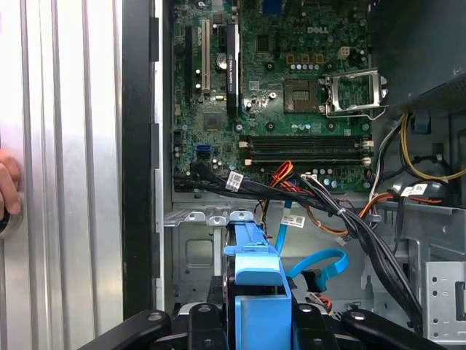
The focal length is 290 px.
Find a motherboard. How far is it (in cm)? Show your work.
Location: (275, 78)
Edge pixels: (175, 94), (384, 96)
Size in the image = √((384 - 175)² + (96 - 94)²) = 209 px
Actual size ≈ 24.7 cm
Distance = focal length · actual size / size in the image = 290 · 24.7 / 209 = 34.3 cm
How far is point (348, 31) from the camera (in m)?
0.359
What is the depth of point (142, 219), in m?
0.195
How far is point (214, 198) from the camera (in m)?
0.363
